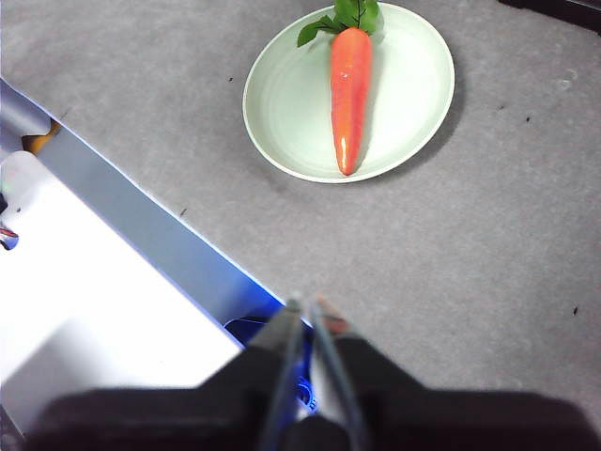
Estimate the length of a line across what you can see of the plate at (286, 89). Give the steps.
Actual size ~ 20.1 cm
Edges: (242, 102), (454, 86)
Apparent size = sqrt((454 - 242)**2 + (102 - 86)**2) = 213 px
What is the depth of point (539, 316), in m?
0.316
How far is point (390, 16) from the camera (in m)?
0.422
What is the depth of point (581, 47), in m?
0.380
